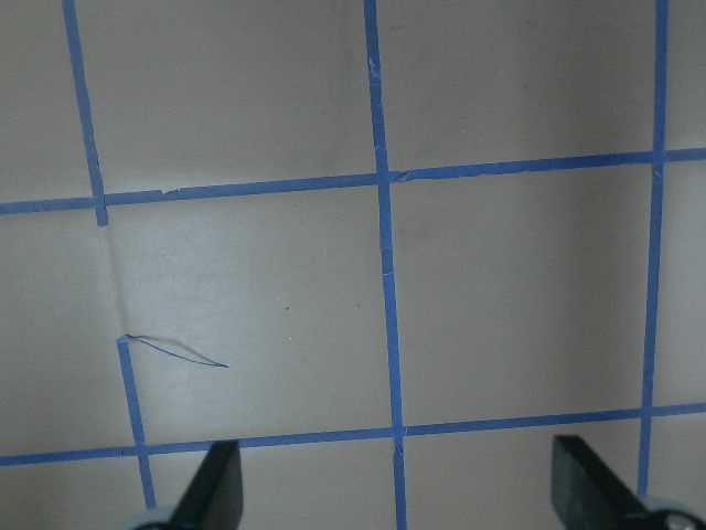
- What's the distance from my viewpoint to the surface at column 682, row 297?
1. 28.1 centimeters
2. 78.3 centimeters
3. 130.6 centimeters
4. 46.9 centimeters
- 4. 46.9 centimeters
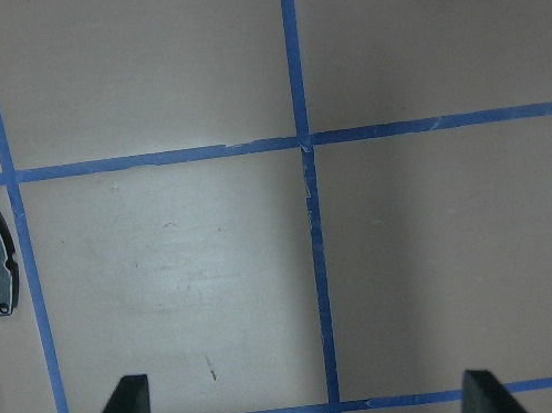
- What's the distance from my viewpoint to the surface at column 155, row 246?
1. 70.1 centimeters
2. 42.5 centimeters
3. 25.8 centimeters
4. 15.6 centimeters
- 2. 42.5 centimeters
